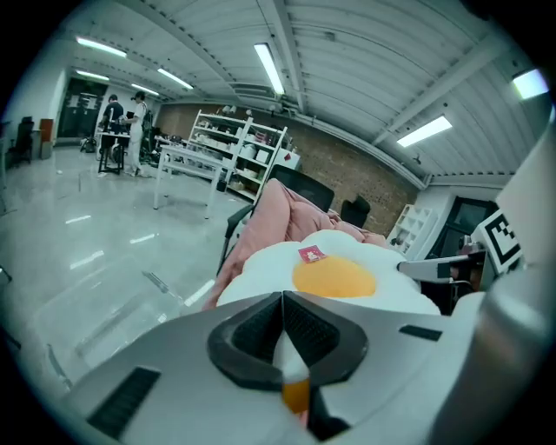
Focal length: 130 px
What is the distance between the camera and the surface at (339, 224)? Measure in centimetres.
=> 52.5cm.
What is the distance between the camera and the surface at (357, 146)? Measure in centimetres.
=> 259.4cm.
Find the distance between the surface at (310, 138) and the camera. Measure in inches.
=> 117.7in.
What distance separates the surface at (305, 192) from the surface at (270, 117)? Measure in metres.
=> 3.582m.
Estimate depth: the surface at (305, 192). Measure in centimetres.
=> 88.6cm.
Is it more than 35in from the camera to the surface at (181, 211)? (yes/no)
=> Yes.
